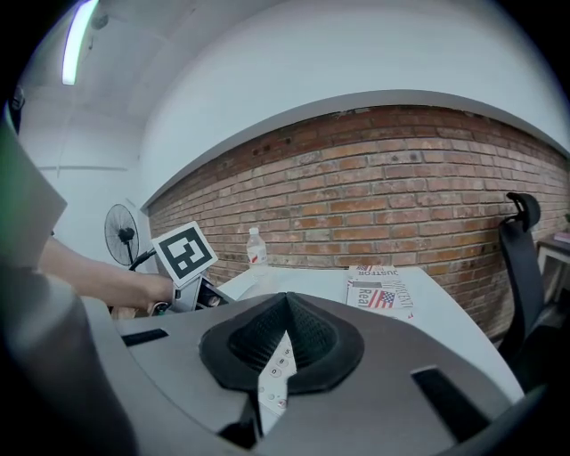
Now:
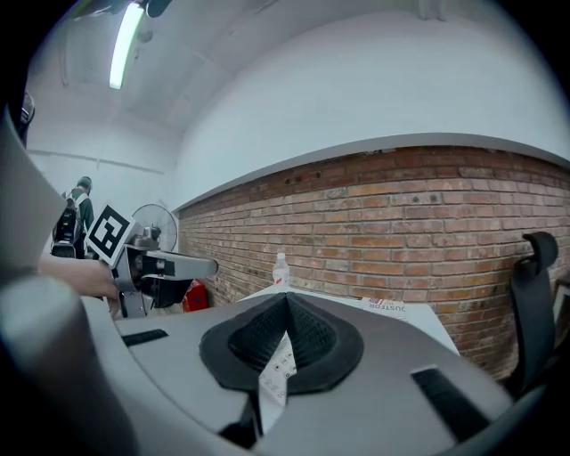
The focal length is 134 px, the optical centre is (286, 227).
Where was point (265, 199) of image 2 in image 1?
[233, 175]
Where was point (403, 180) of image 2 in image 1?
[380, 139]
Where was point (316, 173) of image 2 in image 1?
[286, 139]
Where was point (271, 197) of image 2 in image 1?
[239, 172]
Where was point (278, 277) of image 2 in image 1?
[253, 255]
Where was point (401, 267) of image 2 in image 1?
[386, 230]
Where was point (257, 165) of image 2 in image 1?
[221, 137]
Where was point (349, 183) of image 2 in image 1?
[322, 147]
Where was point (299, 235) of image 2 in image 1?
[274, 208]
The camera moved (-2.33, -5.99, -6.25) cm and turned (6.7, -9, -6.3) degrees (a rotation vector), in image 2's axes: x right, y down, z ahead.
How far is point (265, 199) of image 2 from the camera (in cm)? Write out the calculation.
In image 1: (233, 175)
Lens distortion: small
Corrected for the turn = (233, 175) rotated by (-6.7, 9, 6.3) degrees = (262, 190)
Disparity in y = 190 - 199 = -9 px, too small to triangulate
Depth by eye ~ 88.4 cm
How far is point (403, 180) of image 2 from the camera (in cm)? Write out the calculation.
In image 1: (380, 139)
Lens distortion: too large to triangulate
Depth by eye ~ 46.2 cm
